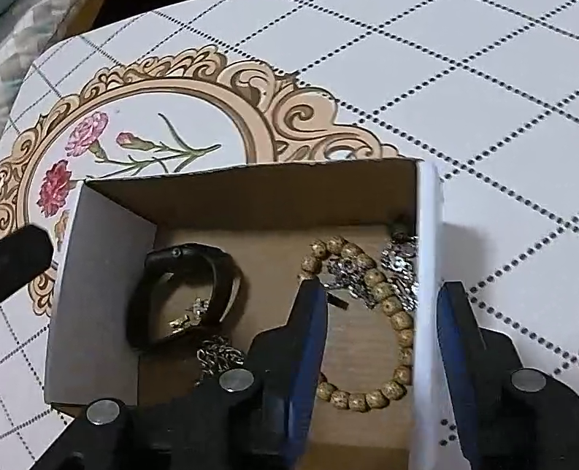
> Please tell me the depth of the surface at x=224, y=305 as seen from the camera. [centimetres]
23.4 centimetres
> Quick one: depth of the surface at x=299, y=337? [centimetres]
9.9 centimetres
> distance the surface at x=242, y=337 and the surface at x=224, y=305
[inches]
0.8 inches
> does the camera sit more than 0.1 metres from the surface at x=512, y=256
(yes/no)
yes
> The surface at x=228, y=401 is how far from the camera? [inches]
3.1 inches
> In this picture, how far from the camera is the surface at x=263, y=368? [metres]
0.091 metres
